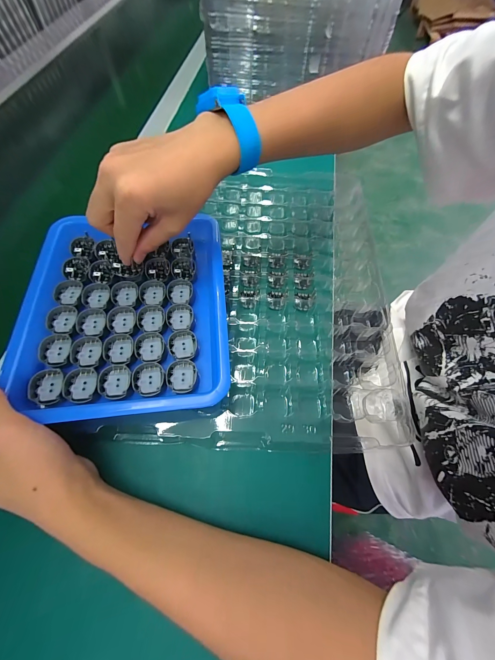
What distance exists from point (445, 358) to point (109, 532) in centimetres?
36.0

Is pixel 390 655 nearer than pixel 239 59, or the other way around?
pixel 390 655

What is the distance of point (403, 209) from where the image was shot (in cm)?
143.5

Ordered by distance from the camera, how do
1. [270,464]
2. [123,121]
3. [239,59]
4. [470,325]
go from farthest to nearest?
[123,121] > [239,59] > [470,325] > [270,464]

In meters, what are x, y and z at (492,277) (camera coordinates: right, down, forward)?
(0.225, -0.047, 0.226)

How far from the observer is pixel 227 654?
0.127m

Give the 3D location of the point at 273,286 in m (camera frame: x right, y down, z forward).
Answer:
(0.032, -0.050, 0.306)

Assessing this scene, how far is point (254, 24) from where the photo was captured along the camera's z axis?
0.413 m

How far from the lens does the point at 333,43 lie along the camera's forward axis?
0.423 m

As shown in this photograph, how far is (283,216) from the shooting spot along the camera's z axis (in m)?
0.366

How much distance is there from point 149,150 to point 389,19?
1.599 ft

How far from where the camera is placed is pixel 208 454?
22.1 cm

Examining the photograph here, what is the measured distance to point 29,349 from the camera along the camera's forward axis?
217mm

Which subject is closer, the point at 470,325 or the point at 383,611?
the point at 383,611

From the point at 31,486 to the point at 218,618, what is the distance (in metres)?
0.137

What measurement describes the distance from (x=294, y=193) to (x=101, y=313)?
11.66 inches

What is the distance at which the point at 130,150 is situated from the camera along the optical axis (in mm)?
200

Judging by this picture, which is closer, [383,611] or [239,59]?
[383,611]

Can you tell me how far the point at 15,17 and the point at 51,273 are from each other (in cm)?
126.4

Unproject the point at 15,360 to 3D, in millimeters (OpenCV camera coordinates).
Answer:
(-185, 26, 209)

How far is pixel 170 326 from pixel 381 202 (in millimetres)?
1666

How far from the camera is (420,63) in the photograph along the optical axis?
0.229m

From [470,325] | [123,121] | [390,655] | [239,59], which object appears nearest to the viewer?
[390,655]
